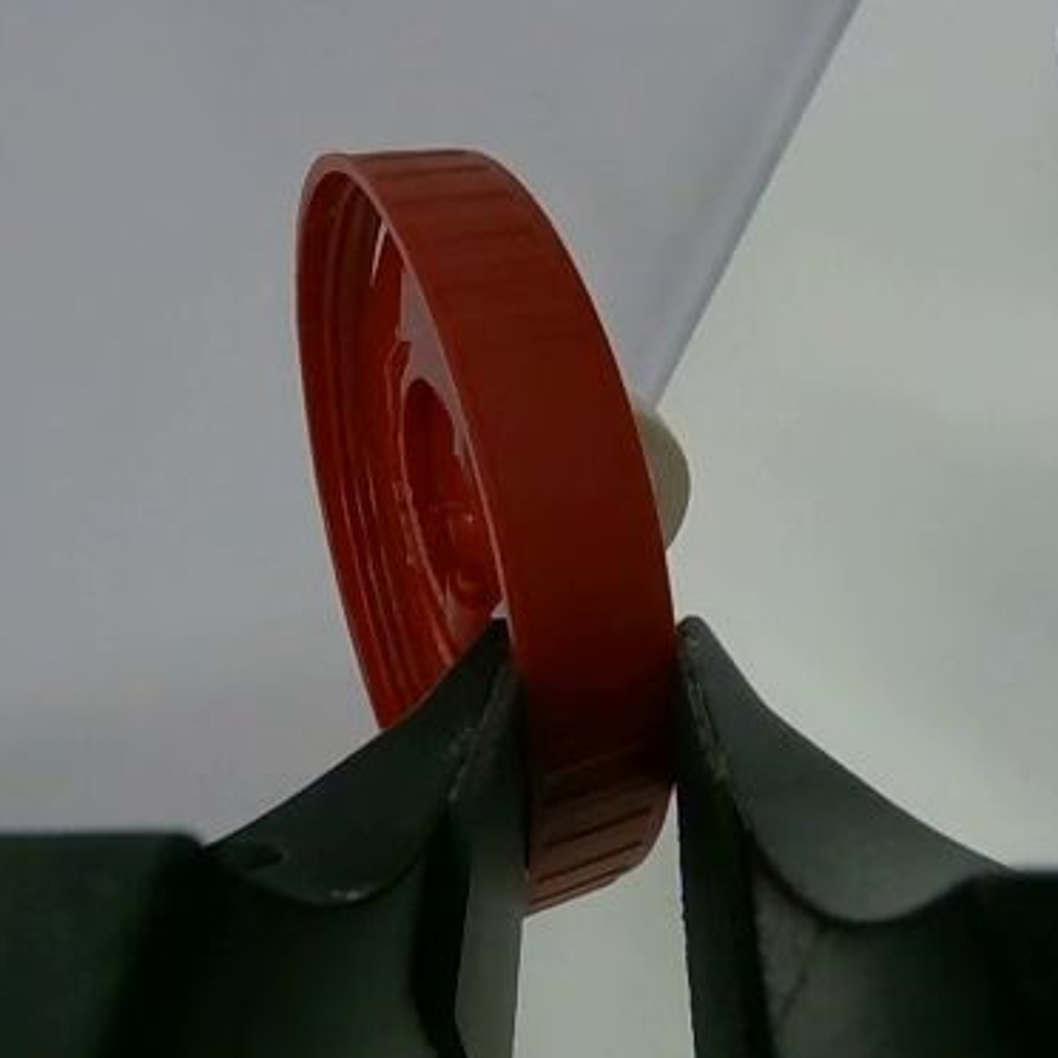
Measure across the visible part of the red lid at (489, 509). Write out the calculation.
Actual size ≈ 9.5 cm
Endpoints: (421, 153), (563, 896)
Size in the image = √((563 − 421)² + (896 − 153)²) = 756 px
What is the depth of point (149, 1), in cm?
45.6
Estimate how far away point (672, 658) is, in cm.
12.7
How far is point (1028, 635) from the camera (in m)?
0.457
